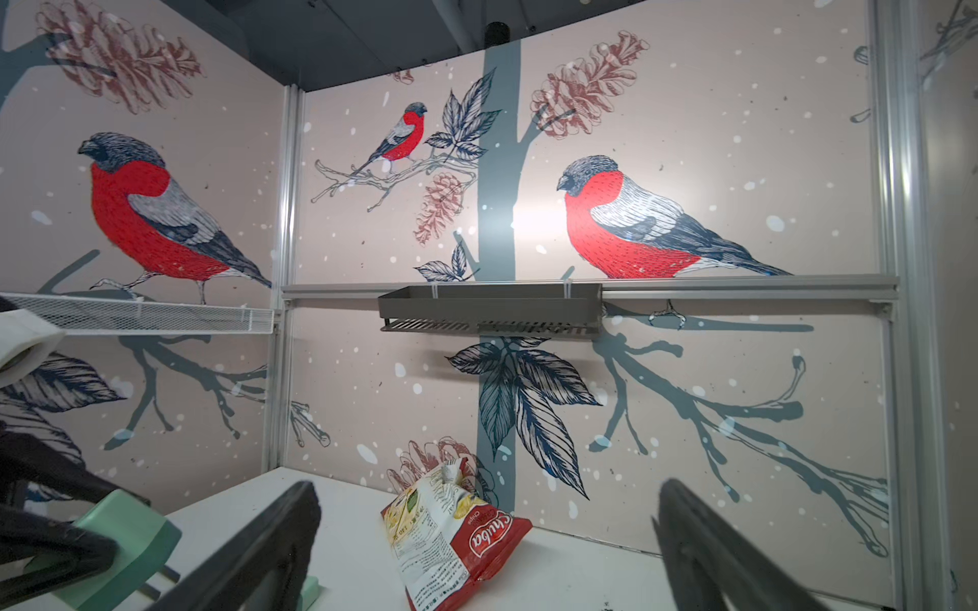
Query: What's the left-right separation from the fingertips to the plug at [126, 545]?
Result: left by 19.4 cm
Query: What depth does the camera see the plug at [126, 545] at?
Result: about 18.5 cm
